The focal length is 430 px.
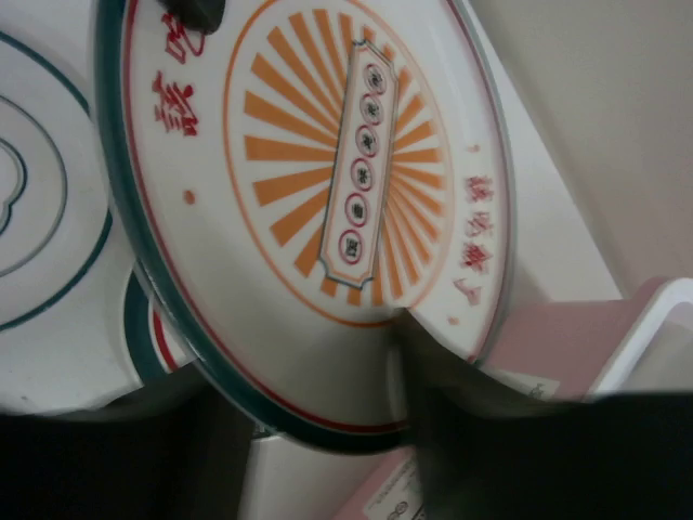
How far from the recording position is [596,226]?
483 millimetres

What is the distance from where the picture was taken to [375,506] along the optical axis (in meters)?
0.300

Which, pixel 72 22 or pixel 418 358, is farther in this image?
pixel 72 22

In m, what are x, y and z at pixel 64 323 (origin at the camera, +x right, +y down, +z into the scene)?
(-0.174, 0.037, 0.259)

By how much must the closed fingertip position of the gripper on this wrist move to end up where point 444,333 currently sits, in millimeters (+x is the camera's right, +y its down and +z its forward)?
(40, 6, 8)

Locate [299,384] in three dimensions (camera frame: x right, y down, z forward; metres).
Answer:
(-0.012, 0.029, 0.103)

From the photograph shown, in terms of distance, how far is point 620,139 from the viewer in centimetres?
40.6

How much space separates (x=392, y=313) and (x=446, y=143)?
0.080 metres

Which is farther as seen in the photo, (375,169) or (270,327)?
(375,169)

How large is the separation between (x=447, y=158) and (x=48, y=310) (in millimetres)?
246

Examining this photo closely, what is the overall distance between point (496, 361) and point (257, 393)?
30.9 cm

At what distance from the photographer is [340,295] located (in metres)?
0.125

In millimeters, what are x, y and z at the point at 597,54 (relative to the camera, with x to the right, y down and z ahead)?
(219, -183, 372)

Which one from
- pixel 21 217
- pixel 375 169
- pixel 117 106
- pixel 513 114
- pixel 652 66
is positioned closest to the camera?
pixel 117 106

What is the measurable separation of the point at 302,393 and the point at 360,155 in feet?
0.258

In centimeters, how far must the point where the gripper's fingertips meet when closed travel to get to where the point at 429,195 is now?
6.0

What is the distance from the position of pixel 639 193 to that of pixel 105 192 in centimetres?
47.6

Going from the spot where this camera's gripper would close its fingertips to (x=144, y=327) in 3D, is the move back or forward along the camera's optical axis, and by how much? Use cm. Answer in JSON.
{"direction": "forward", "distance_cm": 12.0}

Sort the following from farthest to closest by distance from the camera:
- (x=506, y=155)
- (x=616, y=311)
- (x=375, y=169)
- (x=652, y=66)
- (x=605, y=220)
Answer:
(x=605, y=220) → (x=652, y=66) → (x=616, y=311) → (x=506, y=155) → (x=375, y=169)

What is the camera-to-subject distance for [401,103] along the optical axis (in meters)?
0.161

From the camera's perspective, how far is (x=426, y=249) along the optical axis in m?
0.158

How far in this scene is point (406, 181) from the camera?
0.156 m

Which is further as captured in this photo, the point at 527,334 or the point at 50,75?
the point at 527,334

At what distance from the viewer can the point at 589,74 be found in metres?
0.387

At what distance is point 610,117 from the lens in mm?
399

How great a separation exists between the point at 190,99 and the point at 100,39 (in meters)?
0.020

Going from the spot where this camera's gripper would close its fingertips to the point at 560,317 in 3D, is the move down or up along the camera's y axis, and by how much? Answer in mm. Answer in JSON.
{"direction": "down", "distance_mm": 27}
